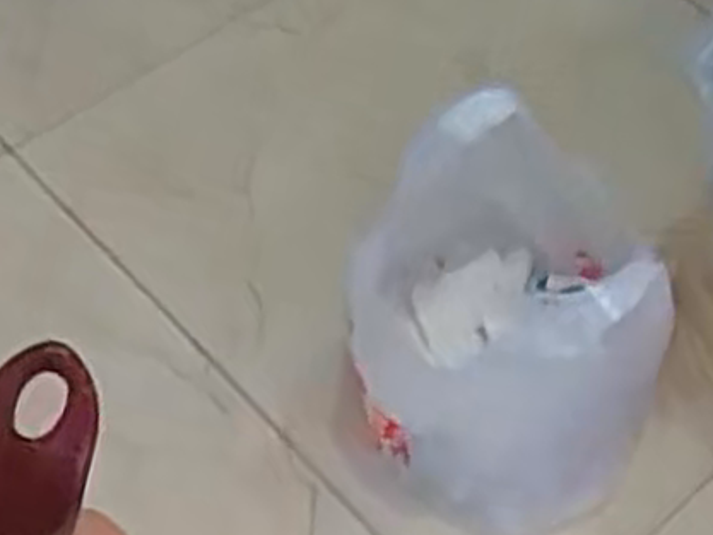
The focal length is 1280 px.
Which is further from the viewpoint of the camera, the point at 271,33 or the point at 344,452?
the point at 271,33

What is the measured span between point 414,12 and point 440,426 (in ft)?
2.788

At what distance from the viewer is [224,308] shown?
1.324 meters

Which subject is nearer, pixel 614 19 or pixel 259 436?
pixel 259 436

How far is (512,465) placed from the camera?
1157 mm

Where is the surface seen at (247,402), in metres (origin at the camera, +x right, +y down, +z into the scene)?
(-0.109, 0.134, 1.272)

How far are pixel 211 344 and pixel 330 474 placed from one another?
186mm

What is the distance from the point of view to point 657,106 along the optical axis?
182.2 cm

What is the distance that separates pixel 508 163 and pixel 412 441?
0.879ft

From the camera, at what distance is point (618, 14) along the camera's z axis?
1.771 meters

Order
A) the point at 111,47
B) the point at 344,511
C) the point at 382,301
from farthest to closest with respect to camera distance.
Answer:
the point at 111,47, the point at 344,511, the point at 382,301

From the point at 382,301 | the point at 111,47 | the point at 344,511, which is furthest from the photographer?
the point at 111,47

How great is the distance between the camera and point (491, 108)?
1.103 metres

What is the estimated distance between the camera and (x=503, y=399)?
43.75 inches

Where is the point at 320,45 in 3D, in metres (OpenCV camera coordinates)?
(-0.046, -0.281, 1.613)

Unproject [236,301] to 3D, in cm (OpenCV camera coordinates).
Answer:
(-12.4, 3.5, 132.7)

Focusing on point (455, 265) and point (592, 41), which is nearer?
point (455, 265)

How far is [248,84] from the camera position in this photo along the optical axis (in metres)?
1.640

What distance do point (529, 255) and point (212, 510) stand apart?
1.312 ft

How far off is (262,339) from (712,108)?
501 mm

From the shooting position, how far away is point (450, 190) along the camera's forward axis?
1.148m

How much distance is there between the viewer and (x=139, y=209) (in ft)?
4.809

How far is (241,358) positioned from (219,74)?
504mm
